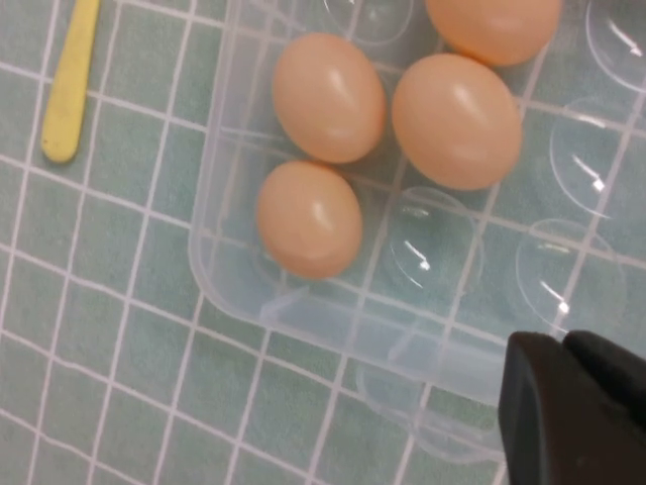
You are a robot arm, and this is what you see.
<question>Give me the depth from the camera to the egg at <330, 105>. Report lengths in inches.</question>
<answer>8.9 inches</answer>
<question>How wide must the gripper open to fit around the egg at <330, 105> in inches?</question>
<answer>1.6 inches</answer>
